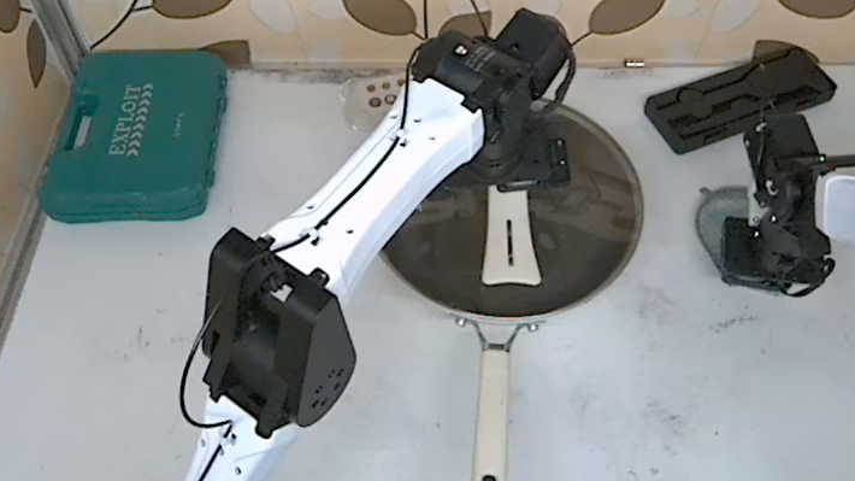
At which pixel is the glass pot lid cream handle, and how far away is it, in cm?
(496, 256), 87.1 cm
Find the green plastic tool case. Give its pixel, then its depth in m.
(146, 130), 1.092 m
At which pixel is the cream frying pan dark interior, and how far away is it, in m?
(497, 312), 0.876 m
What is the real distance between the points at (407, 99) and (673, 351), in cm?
49.3
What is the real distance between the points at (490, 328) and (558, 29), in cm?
31.9
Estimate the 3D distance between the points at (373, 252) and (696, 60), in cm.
78.9
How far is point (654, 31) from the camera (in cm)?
121.9
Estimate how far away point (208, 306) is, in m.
0.60
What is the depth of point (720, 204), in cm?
106.5
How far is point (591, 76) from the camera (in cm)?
122.7
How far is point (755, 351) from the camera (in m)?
0.96
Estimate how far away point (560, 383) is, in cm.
94.5
